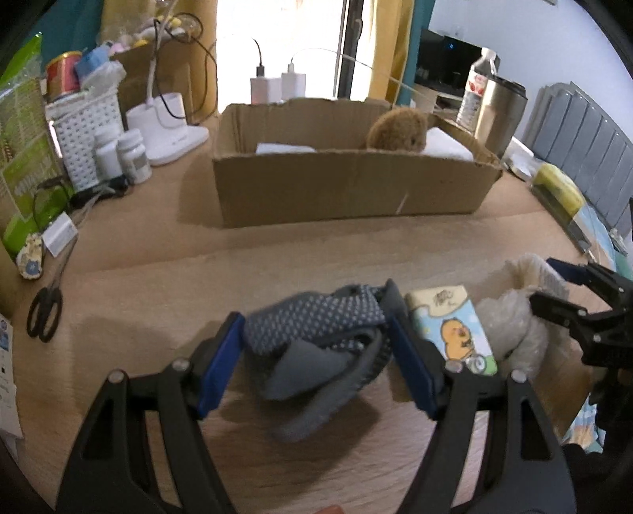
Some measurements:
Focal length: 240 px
Locate an open cardboard box with one point. Don't guess: give "not visible" if it isn't shown.
348,194
I need to know: is pixel 451,368 nearer the camera than the brown plush toy is? Don't guess: give "not visible" if it isn't shown.
Yes
Point to the grey dotted cloth, then give the depth in cm. Don't guess: give "not visible" if it isn't shown.
316,336, 9.9 centimetres
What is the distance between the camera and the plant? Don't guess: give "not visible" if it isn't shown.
not visible
